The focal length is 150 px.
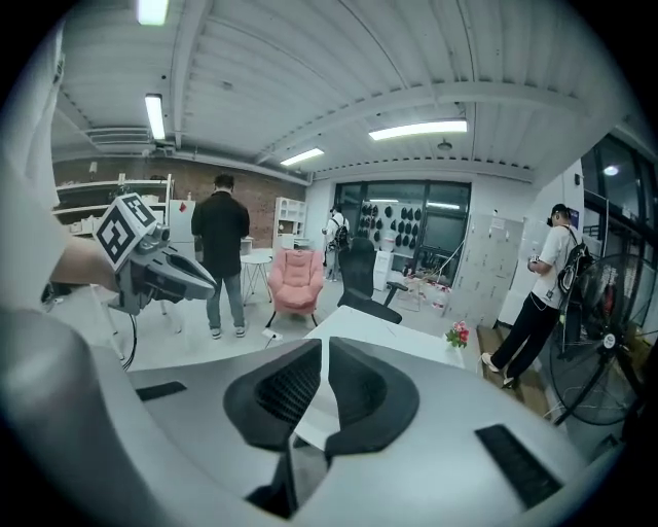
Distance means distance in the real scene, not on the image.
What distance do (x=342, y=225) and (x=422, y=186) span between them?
2099 mm

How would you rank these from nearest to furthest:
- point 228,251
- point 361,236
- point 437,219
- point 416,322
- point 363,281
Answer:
point 228,251, point 363,281, point 416,322, point 437,219, point 361,236

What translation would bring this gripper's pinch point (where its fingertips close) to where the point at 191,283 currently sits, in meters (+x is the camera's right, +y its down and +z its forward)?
(-0.177, -0.022, 0.063)

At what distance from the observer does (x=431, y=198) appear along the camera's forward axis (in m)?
2.945

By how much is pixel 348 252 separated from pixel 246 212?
1032 millimetres

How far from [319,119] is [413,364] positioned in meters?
2.913

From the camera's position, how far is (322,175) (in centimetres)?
431.1

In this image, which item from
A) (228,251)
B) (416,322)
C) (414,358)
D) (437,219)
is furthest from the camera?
(437,219)

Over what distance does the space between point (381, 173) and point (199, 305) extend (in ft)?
14.100

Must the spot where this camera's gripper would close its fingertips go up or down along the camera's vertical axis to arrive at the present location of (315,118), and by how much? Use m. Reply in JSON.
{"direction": "up", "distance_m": 2.274}

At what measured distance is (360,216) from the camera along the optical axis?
417.3 cm

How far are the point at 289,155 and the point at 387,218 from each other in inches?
113.11

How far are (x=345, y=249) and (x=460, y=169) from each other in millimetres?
2967

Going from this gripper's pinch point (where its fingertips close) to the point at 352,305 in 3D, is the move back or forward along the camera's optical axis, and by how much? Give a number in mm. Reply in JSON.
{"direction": "forward", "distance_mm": 1216}

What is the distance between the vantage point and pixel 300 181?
4.342 metres

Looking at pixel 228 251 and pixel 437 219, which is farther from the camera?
pixel 437 219

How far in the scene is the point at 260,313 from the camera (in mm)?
1957

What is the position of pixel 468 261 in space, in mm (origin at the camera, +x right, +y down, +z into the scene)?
(2352, 27, 2070)

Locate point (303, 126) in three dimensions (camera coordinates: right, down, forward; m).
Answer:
(-0.401, -2.281, 2.139)

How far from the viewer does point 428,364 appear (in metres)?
0.060

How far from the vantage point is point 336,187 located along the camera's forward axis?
4464mm

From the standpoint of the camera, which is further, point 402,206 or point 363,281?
point 402,206

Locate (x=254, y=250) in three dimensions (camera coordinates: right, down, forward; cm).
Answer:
(-203.8, -27.2, 410.1)

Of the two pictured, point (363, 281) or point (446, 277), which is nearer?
point (363, 281)

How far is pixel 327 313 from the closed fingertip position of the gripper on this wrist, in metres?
2.245

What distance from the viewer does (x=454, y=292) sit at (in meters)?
2.230

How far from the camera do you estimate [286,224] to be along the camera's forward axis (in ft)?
15.271
